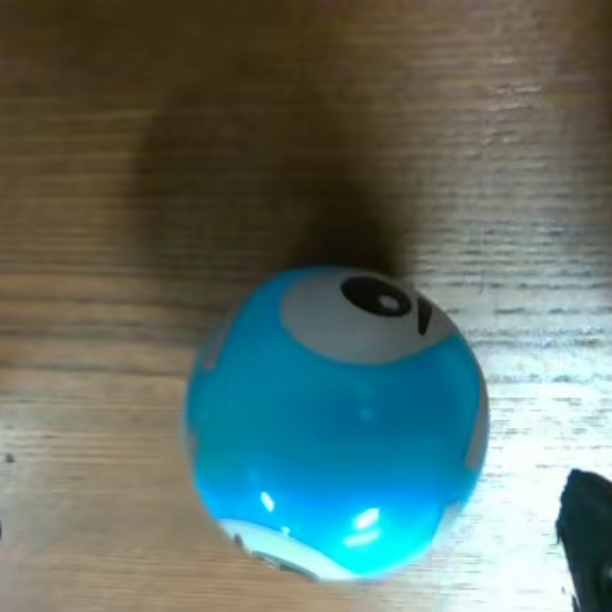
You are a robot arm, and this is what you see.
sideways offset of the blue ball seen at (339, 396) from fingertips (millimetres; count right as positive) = +12
